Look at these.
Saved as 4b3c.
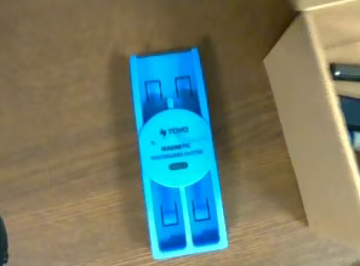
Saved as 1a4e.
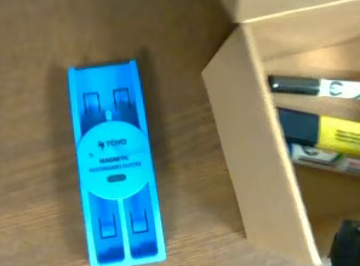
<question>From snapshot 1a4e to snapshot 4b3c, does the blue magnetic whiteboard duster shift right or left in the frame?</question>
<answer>Right</answer>
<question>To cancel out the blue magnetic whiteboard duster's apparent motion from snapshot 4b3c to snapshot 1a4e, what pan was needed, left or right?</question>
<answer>Left</answer>
